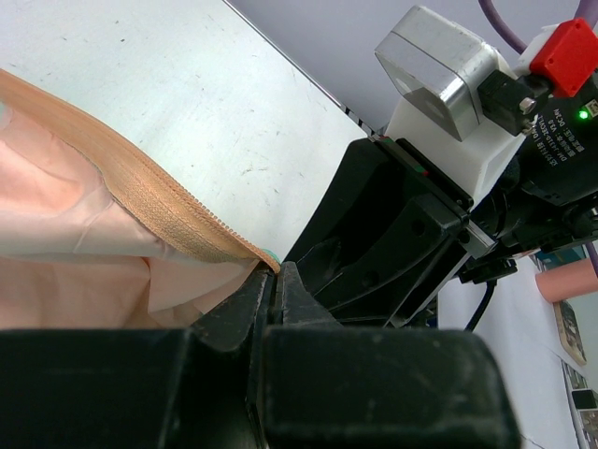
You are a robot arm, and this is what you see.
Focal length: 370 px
What's the camera's distance to the surface at (227,93) in cm? A rough figure will do.
=> 39
What depth would a depth sensor at the camera report for the peach zipper tape at (159,210) in cm? A rough figure will do.
=> 15
Depth check: which is nearer the camera, the surface at (578,382) or the surface at (35,49)?
=> surface at (35,49)
Please determine how far apart the surface at (35,49) and the peach zipper tape at (159,210) are. I need it in cm. A rough figure will do.
=> 23
Find the depth of the surface at (487,37). I need it in cm. A rough figure will do.
=> 50
